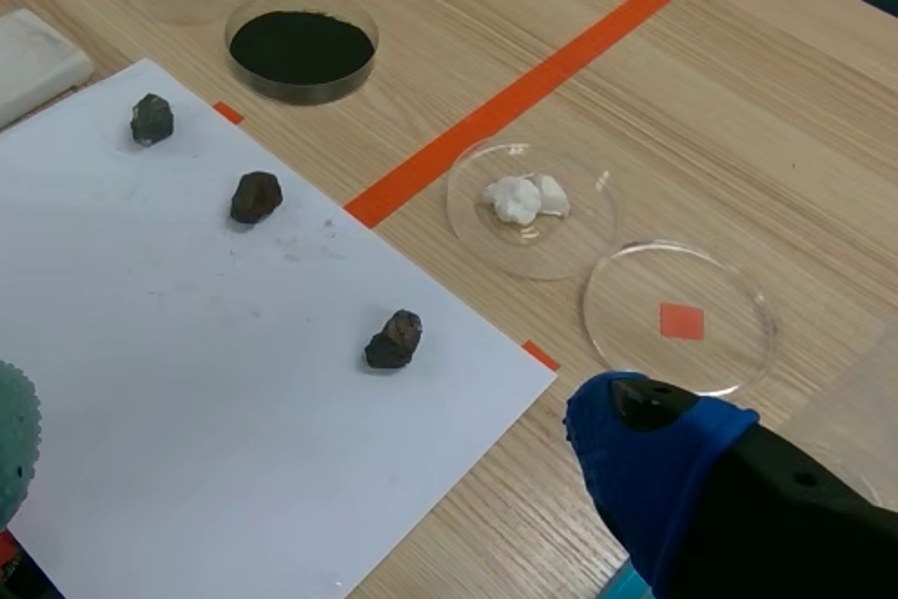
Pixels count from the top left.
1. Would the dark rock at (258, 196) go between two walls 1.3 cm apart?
No
